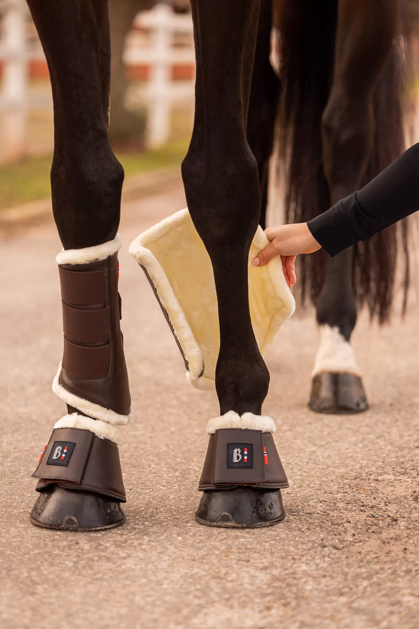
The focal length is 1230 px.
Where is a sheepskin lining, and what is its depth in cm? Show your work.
Location: (200, 295)
Endpoints: (144, 232), (266, 348)
Apparent span = √((266 − 144)² + (348 − 232)²) = 168 px
Actual span ≈ 24.0 cm
Distance = focal length × actual span ÷ apparent span = 1230 × 24.0 ÷ 168 = 175.7 cm
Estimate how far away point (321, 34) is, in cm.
234.3
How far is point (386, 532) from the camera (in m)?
1.607
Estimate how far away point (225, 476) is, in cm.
160.7
